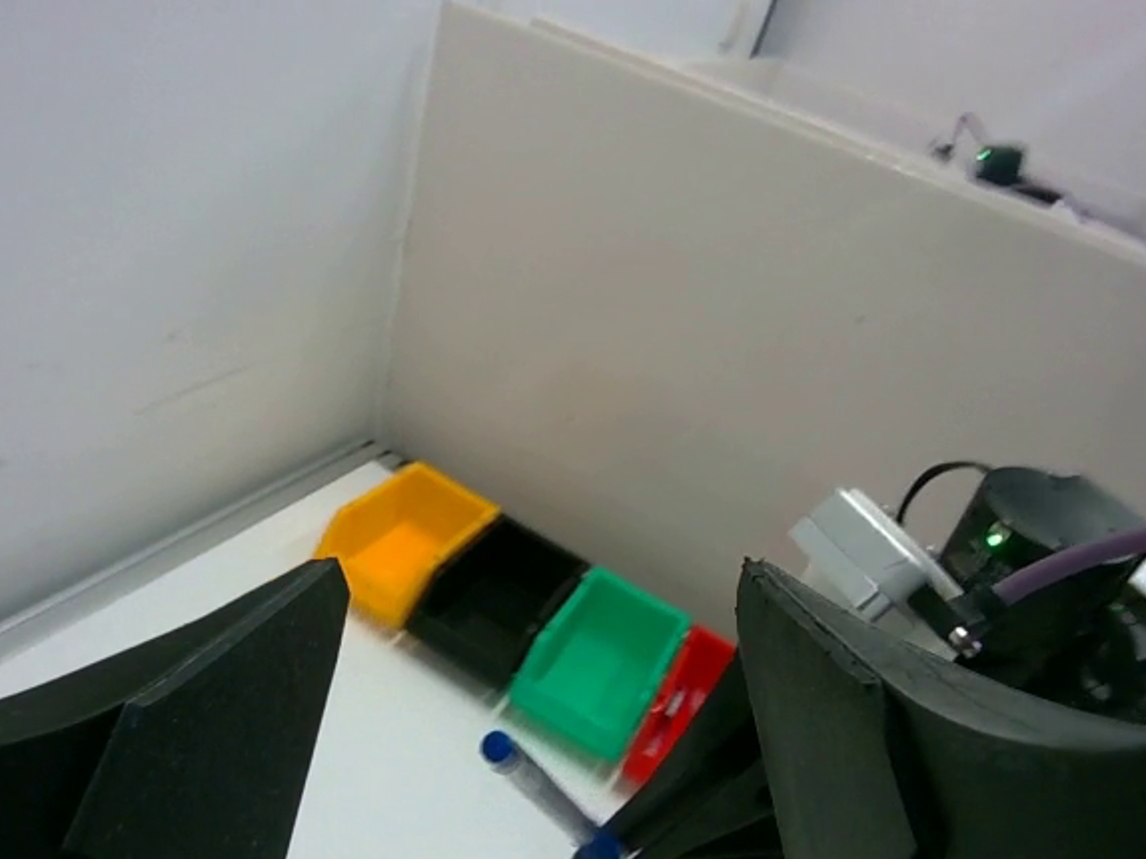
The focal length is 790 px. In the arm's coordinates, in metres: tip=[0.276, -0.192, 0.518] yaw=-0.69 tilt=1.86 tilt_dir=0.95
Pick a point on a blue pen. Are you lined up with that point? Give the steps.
Blue pen: pixel (597, 848)
Where the gripper would land if it went straight down: below the image
Gap right in the image ≈ 0.060 m
Gap up in the image ≈ 0.056 m
Image right, in the arm's axes = (cos(yaw), sin(yaw)) = (cos(-0.69), sin(-0.69)) = (0.771, -0.637)
Image up, in the arm's axes = (-sin(yaw), cos(yaw)) = (0.637, 0.771)
Move = gap right × image right + gap up × image up = 0.060 × (0.771, -0.637) + 0.056 × (0.637, 0.771) = (0.082, 0.005) m
Goal = tip + move = (0.276, -0.192) + (0.082, 0.005) = (0.358, -0.187) m
Length of the move = √(0.082² + 0.005²) = 0.082 m
Lined up (within 0.02 m)? 0.082 ≥ 0.02, so no
